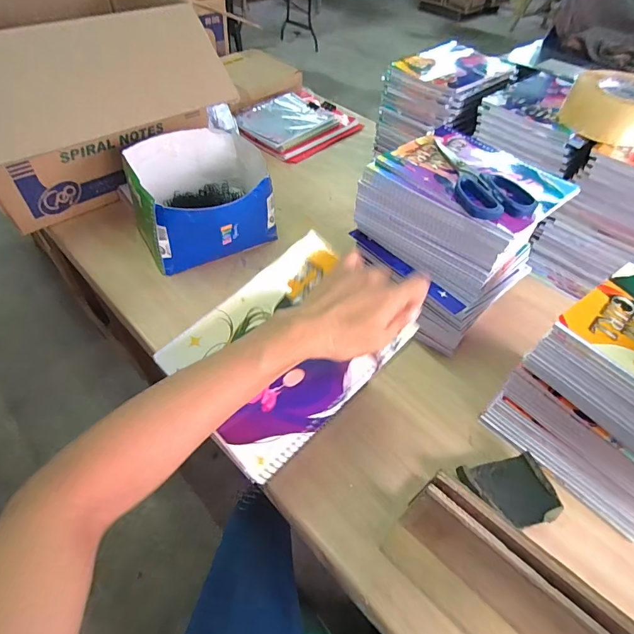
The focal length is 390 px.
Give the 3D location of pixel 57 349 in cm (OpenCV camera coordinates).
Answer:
(-116.8, 14.6, 169.6)

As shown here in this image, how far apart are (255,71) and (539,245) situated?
93.8 centimetres

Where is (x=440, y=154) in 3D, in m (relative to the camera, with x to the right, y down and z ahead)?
(0.161, -0.213, 0.519)

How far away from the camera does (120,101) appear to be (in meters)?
0.700

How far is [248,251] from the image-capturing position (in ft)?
2.349

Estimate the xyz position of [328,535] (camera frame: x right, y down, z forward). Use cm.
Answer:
(1.1, 23.6, 42.1)

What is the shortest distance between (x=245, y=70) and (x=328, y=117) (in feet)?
1.059

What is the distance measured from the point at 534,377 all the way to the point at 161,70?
0.794m

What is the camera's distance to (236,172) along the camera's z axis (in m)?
0.788

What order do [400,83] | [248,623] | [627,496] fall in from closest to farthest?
[627,496] → [248,623] → [400,83]

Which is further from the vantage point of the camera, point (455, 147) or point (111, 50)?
point (111, 50)

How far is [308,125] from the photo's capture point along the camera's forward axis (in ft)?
3.303

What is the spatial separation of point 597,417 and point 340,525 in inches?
11.28

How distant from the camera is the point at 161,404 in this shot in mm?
280

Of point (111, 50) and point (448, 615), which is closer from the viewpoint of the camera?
point (448, 615)

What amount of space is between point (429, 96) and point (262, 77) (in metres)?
0.627

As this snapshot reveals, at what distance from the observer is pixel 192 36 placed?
697 mm

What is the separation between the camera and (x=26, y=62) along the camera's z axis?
55.9cm

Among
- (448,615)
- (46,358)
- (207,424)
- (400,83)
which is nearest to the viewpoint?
(207,424)

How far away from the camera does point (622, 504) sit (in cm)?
44.4

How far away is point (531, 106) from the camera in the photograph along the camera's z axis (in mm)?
656

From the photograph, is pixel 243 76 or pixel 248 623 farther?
pixel 243 76

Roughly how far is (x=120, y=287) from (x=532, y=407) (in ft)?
2.092
